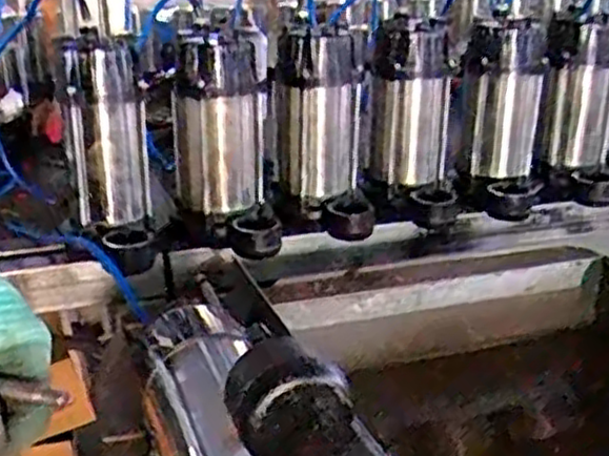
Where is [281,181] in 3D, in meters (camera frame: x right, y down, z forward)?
(-0.028, -0.056, 0.930)

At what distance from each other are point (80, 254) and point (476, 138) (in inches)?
19.83

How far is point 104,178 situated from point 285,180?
0.215 meters

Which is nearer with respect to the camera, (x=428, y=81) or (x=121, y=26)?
(x=428, y=81)

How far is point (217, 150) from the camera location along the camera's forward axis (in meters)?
0.856

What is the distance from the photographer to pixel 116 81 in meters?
0.801

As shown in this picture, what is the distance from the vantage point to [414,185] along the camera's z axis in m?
0.962

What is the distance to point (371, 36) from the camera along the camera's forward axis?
92.4 centimetres

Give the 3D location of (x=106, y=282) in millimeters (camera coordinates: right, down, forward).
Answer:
(-213, 58, 832)

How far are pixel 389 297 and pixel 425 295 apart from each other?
4.1 cm

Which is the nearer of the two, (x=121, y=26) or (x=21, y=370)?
(x=21, y=370)

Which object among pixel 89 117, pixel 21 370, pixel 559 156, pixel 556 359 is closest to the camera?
pixel 21 370

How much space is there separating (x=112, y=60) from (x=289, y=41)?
8.40 inches

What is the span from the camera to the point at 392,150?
956 mm

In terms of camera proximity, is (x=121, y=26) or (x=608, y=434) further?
(x=121, y=26)

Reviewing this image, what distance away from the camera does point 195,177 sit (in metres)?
0.868

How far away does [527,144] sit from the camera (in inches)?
38.36

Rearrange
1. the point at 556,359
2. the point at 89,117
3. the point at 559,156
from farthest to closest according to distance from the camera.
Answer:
1. the point at 559,156
2. the point at 556,359
3. the point at 89,117

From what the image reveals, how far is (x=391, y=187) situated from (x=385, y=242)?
0.073m

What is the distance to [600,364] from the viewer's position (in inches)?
34.85

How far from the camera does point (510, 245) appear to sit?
1031mm

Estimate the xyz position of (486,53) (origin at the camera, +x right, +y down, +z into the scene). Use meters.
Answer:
(0.223, -0.215, 0.961)

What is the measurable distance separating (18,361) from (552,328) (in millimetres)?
673
